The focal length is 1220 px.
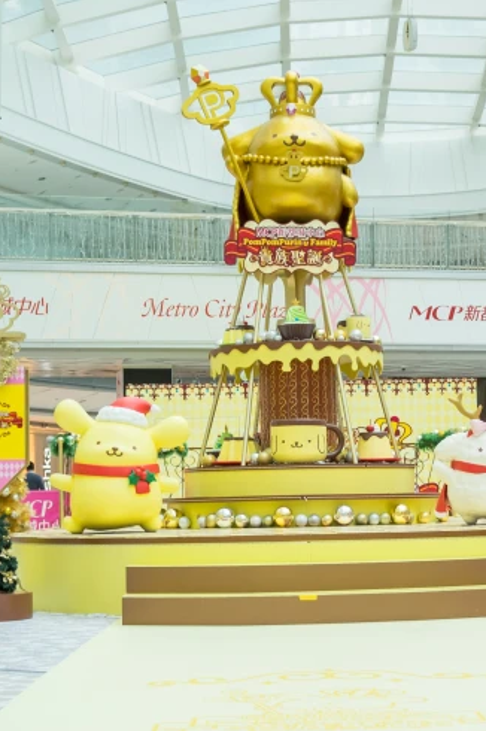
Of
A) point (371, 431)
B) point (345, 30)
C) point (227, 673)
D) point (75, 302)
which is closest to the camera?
point (227, 673)

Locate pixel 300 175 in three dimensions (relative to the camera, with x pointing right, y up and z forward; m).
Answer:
(0.47, 1.55, 10.15)

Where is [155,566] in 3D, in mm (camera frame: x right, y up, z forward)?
(-538, -1235, 7502)

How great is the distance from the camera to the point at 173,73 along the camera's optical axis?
2314 cm

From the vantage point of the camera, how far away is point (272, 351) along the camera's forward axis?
9678mm

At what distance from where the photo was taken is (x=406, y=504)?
8.97m

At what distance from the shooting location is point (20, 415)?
27.5 ft

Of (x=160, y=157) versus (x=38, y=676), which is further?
(x=160, y=157)

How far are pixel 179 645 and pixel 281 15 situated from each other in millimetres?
17644

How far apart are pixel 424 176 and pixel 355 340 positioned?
57.6 feet

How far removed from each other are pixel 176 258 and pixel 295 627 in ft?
39.1

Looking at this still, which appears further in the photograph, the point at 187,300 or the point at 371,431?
the point at 187,300

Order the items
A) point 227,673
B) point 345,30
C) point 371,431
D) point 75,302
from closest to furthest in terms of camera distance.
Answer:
point 227,673 → point 371,431 → point 75,302 → point 345,30

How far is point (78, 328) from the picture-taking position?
17.7 metres

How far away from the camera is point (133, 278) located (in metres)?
18.0

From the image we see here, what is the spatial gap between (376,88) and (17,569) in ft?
60.4

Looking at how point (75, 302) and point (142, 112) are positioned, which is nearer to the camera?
point (75, 302)

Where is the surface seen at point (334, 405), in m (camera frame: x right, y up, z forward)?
(0.76, -0.33, 10.13)

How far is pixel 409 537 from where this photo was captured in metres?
7.71

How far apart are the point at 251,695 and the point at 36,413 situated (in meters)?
22.6

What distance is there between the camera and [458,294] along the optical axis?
18.8 m

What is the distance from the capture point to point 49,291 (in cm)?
1761

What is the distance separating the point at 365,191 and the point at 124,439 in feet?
62.0
